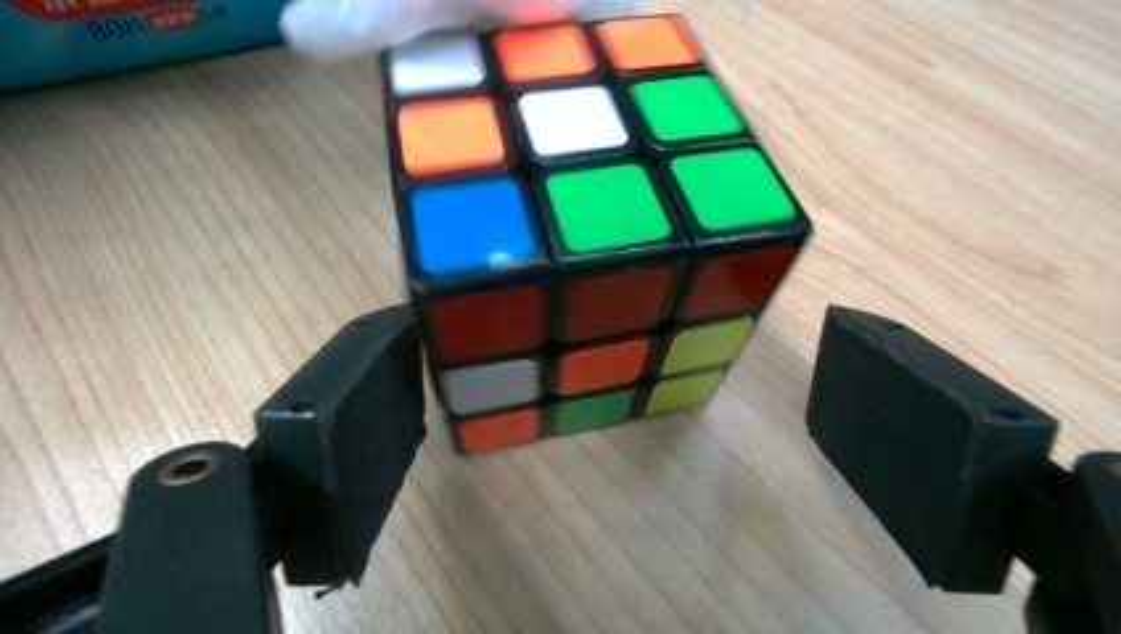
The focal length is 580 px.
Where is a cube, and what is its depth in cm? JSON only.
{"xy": [582, 223], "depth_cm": 6.7}
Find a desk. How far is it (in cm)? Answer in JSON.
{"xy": [929, 146], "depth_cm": 17.7}
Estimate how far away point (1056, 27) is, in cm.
22.1
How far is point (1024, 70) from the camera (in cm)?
20.4
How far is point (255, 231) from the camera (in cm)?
14.5
